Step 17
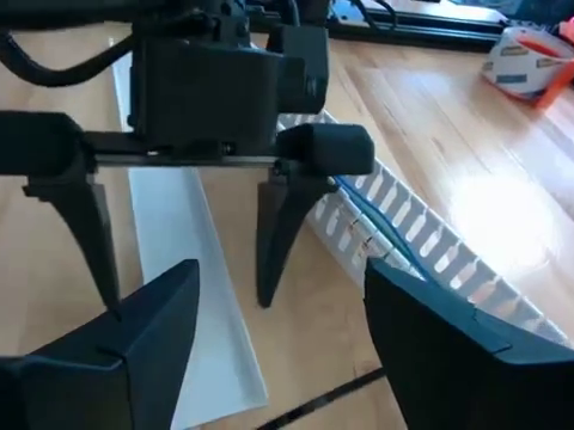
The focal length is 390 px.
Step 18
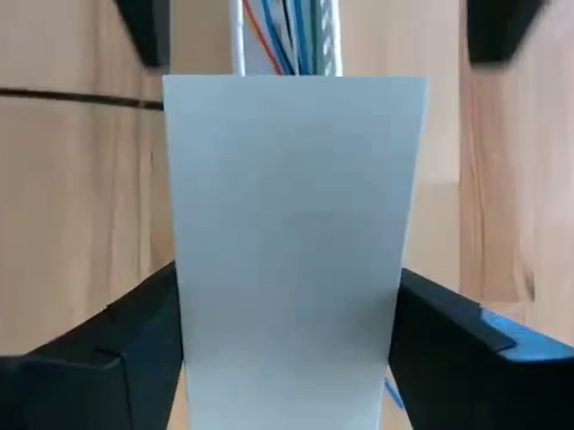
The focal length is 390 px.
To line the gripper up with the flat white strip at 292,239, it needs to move 0.3 cm to the left.
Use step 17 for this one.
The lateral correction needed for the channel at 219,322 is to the left.
